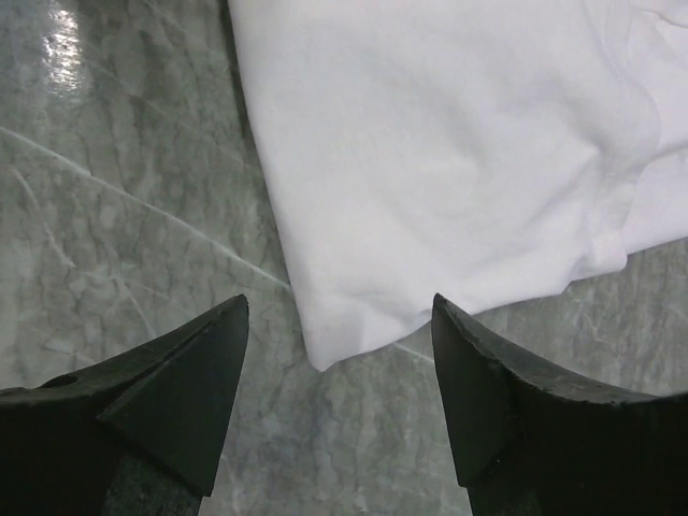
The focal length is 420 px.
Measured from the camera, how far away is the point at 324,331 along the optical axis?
205 mm

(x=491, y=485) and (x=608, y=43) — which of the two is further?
(x=608, y=43)

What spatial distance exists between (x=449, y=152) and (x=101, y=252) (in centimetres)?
16.6

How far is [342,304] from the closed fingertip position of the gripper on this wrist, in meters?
0.06

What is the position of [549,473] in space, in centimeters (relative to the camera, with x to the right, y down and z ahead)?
(2.9, 3.2, 6.2)

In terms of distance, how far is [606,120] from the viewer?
0.22 m

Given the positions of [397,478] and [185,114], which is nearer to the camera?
[185,114]

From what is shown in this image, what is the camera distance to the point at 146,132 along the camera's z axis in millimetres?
186

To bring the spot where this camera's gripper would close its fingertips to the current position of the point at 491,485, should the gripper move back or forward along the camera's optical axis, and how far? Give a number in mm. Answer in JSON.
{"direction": "back", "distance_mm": 66}

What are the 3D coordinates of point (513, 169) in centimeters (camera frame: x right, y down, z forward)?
(8.1, -4.4, 21.3)

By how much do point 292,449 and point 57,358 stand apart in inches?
4.87

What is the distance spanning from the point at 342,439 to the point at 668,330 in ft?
0.86

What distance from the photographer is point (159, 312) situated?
0.20m

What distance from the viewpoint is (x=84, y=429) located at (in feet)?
0.20

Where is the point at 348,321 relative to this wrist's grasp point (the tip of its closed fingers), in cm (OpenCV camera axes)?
(0.4, 1.4, 5.9)

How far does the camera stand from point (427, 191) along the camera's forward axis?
204 mm

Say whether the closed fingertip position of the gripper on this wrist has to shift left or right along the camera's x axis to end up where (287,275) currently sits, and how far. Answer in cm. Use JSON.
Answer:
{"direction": "left", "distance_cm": 2.8}

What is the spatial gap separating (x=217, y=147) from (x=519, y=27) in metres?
0.15

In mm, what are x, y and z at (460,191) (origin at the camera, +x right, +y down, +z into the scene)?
(53, -32, 209)

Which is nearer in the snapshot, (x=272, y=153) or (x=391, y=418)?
(x=272, y=153)

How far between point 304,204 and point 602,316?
23.0 centimetres

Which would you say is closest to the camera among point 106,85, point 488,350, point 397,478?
point 488,350

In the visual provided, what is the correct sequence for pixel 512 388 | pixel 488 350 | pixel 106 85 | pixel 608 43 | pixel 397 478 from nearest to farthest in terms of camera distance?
pixel 512 388
pixel 488 350
pixel 106 85
pixel 608 43
pixel 397 478

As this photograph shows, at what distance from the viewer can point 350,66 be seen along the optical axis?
0.19m

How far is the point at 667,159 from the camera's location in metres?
0.29

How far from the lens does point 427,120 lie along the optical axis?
0.20 metres

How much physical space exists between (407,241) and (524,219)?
67 mm
